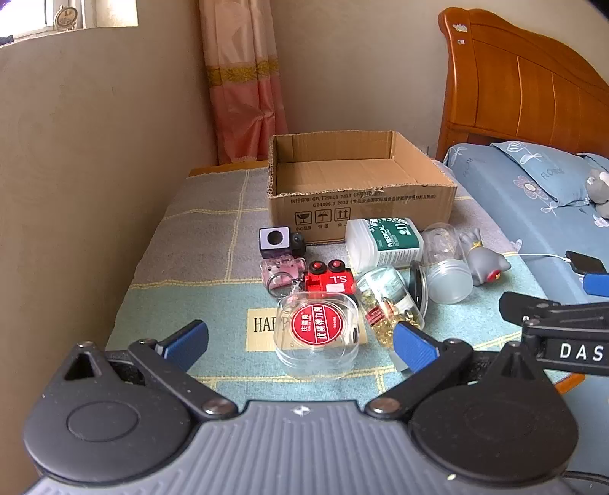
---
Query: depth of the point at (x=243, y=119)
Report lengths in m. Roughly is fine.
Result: 0.82 m
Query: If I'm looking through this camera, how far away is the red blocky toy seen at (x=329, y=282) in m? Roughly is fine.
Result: 0.29 m
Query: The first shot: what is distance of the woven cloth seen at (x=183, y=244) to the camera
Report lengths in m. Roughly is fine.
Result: 0.38 m
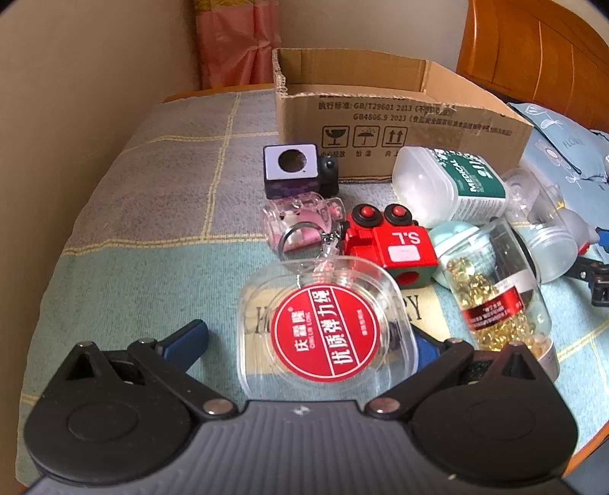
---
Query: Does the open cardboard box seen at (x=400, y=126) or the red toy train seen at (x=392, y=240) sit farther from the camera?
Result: the open cardboard box
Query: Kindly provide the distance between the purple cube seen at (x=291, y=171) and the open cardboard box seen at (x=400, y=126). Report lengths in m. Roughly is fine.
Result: 0.09 m
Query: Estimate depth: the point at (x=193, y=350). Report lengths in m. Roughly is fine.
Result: 0.12 m
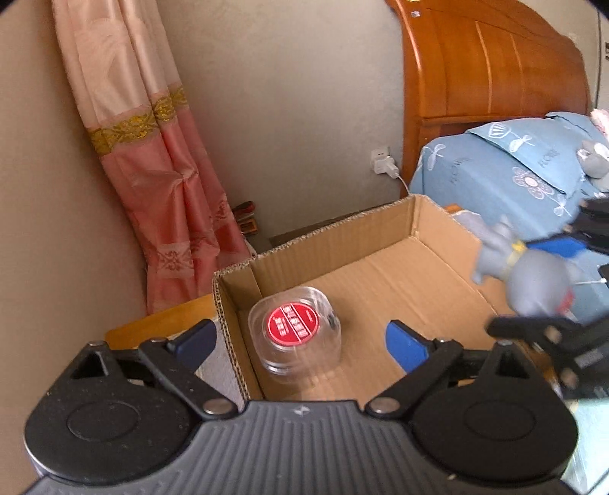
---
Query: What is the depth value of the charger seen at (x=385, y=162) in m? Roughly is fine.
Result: 1.04 m
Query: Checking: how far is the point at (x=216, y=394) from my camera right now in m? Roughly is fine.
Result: 0.06 m
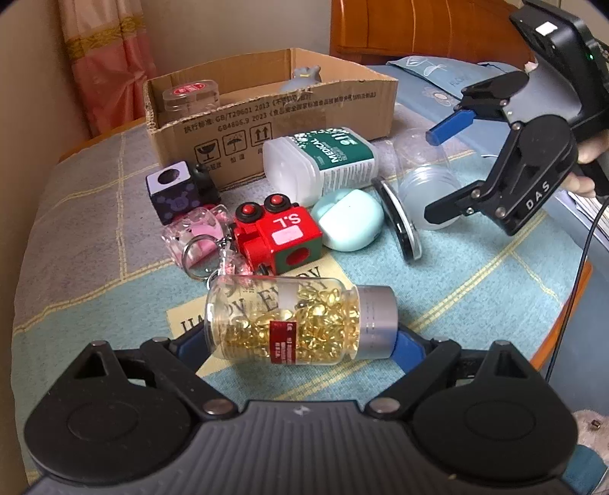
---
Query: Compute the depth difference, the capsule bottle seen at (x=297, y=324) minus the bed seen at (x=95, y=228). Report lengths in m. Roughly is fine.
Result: -0.09 m
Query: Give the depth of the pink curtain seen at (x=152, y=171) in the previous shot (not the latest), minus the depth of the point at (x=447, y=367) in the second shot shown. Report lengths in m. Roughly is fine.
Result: 0.43 m
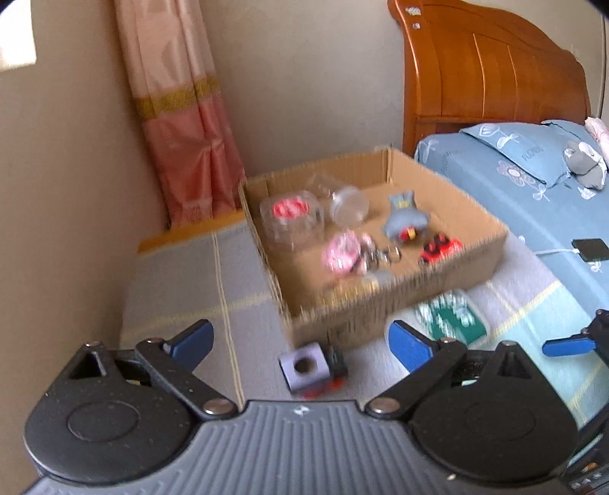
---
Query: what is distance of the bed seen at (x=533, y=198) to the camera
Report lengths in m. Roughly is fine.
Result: 0.60 m
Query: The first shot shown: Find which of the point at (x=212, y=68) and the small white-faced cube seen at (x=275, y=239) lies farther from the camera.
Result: the point at (x=212, y=68)
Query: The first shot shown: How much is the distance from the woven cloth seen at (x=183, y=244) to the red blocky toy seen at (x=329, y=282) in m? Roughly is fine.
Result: 0.22 m
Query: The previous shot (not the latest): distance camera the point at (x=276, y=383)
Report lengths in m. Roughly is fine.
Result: 0.15 m
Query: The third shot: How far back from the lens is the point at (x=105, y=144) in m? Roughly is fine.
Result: 0.42 m
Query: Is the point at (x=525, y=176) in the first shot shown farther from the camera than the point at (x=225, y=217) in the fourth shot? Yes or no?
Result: yes
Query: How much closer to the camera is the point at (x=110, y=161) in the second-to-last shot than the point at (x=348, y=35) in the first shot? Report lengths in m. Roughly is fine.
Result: 0.58 m
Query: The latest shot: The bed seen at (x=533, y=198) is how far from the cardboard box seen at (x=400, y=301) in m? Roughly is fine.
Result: 0.72 m
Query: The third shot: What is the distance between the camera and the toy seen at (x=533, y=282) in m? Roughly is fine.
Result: 0.12 m
